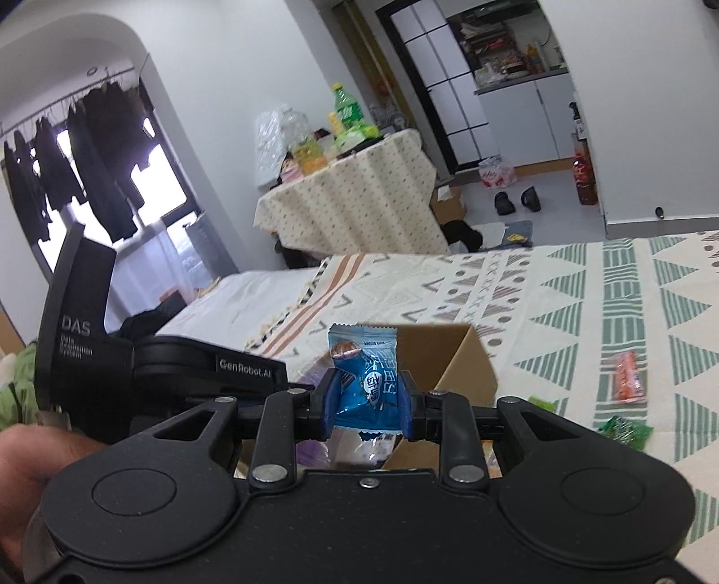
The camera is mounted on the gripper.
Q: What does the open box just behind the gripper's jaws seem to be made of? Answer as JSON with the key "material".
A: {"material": "cardboard"}
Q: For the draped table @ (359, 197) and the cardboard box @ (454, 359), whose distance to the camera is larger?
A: I'd go with the draped table.
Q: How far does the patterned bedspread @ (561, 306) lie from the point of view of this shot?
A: It's 386 mm away.
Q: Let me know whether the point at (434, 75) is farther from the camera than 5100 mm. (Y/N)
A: N
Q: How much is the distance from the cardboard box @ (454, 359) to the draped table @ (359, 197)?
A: Just about 711 mm.
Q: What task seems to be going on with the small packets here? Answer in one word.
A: Sorting
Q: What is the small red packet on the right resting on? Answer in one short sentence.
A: The red packet is on the patterned bedspread.
